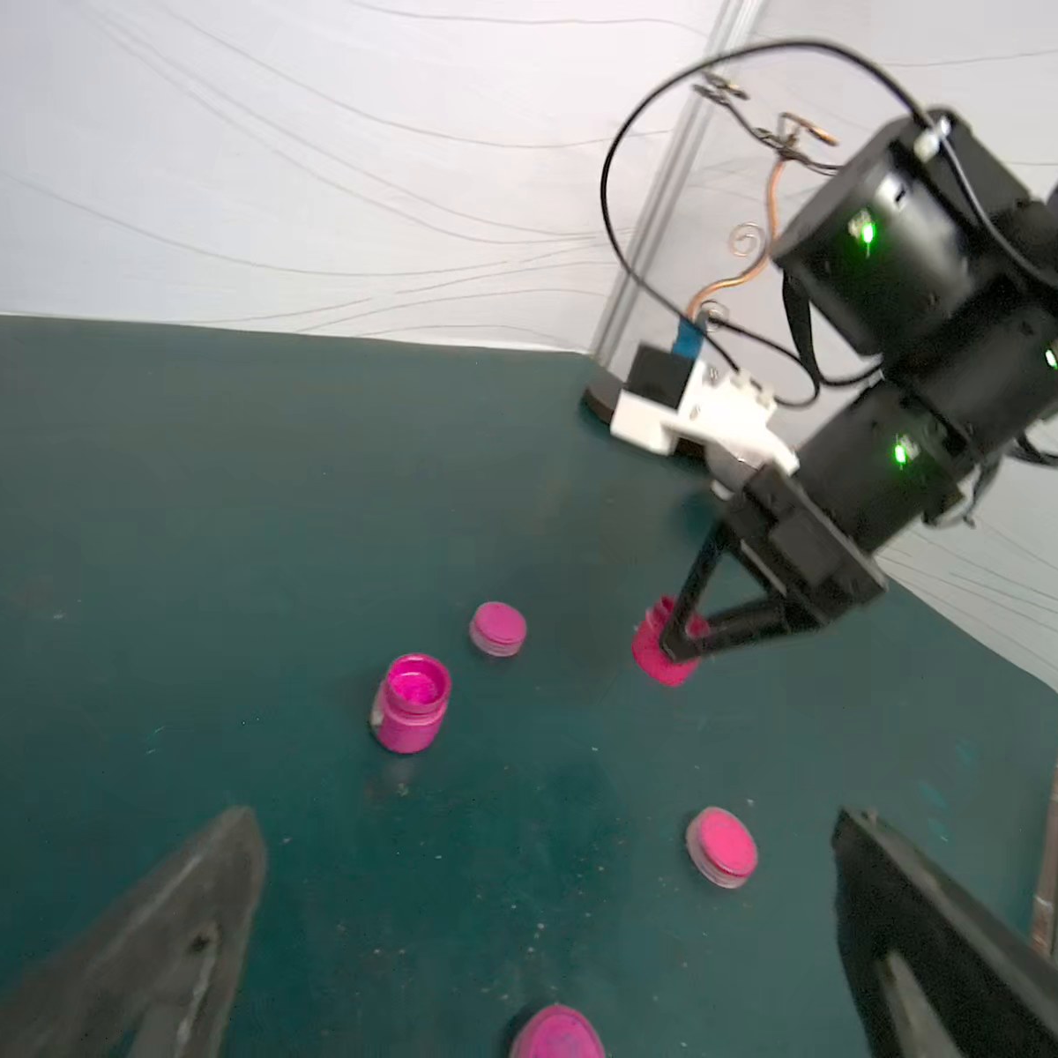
- Hit the pink lid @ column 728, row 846 sideways toward the farthest side edge of the frame. Which way is that, left or right?
- Left
- Suppose the pink lid gets flicked horizontally so it crosses the whole picture before leaving. Does it go right or left?
- Left
